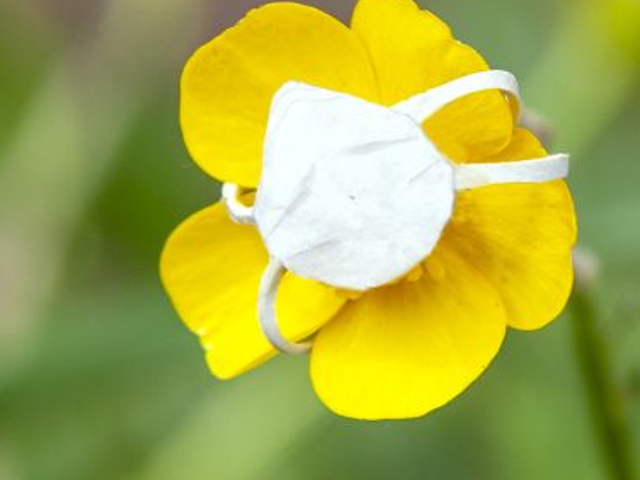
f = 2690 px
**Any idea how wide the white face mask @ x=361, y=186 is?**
~1.1 cm.

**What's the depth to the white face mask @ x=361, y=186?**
~13.4 cm.

